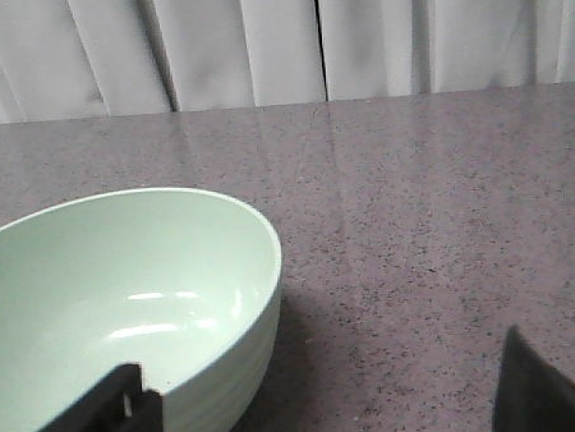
please estimate depth for the spot at pixel (8, 141)
[1] 173.3 cm [2] 80.1 cm [3] 812.6 cm [4] 375.3 cm
2

Give an estimate of the distance between the spot at pixel (552, 270) and the spot at pixel (8, 141).
[1] 134.3 cm [2] 273.9 cm [3] 65.8 cm [4] 32.3 cm
3

Please determine how far apart the spot at pixel (60, 19) and the spot at pixel (268, 111) are.
[1] 26.9 cm [2] 50.3 cm
1

Length of the straight line joining the spot at pixel (142, 280) and the spot at pixel (387, 327)?
[1] 16.2 cm [2] 27.7 cm
1

what is distance of the spot at pixel (552, 270) to the camera
[1] 42.9 cm [2] 105.3 cm [3] 67.2 cm [4] 165.1 cm
1

Please compare the spot at pixel (268, 111) and the spot at pixel (142, 280) and say which is nearer to the camera.
[1] the spot at pixel (268, 111) [2] the spot at pixel (142, 280)
2

